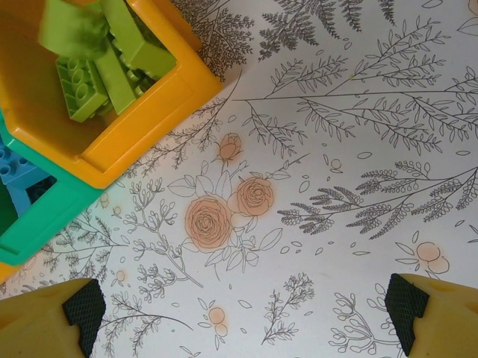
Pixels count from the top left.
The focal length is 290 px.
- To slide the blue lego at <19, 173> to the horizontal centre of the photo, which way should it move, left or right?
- Right
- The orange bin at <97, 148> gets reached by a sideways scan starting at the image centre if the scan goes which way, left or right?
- Left
